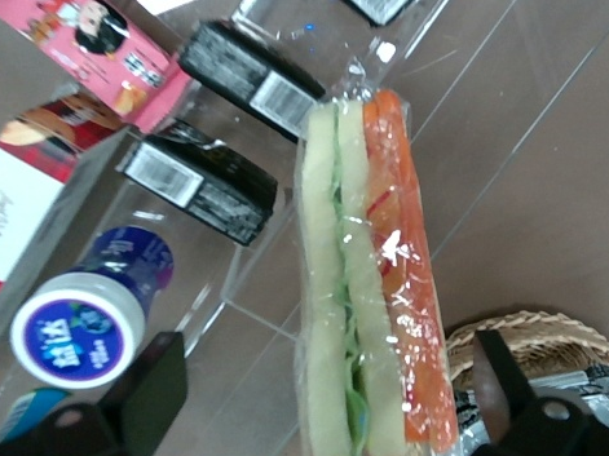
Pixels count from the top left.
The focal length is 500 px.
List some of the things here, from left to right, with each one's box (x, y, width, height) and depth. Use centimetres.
1. white purple bottle: [10, 226, 163, 163], 23.3 cm
2. black snack package: [120, 120, 157, 125], 24.5 cm
3. black snack package: [178, 21, 148, 121], 23.2 cm

